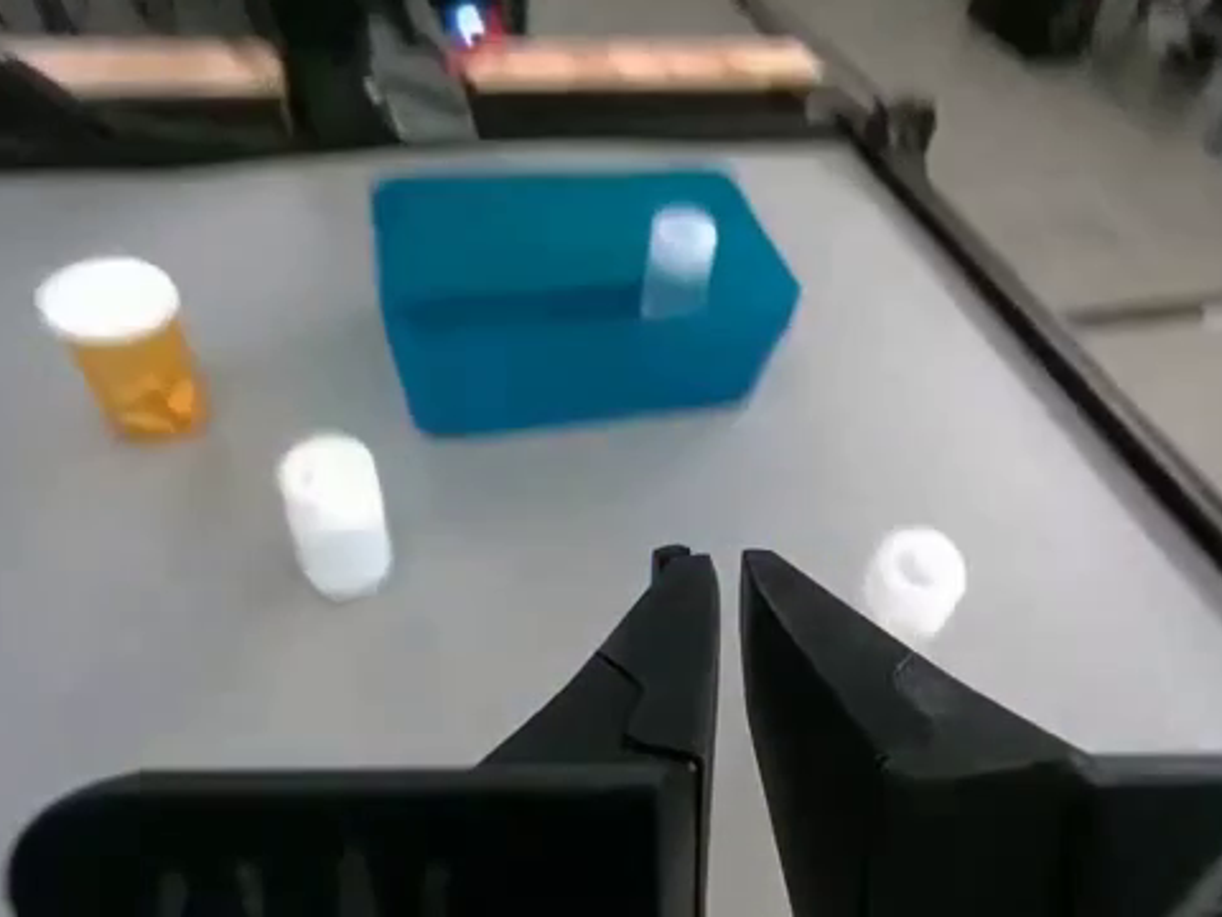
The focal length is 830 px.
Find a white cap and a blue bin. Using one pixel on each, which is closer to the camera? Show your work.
White cap: at (327, 467), depth ≈ 28.7 cm
Blue bin: at (525, 342), depth ≈ 36.0 cm
Depths: 28.7 < 36.0
Answer: white cap
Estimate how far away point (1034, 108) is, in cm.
321.6
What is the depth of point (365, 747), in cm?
28.8
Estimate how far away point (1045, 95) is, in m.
3.34
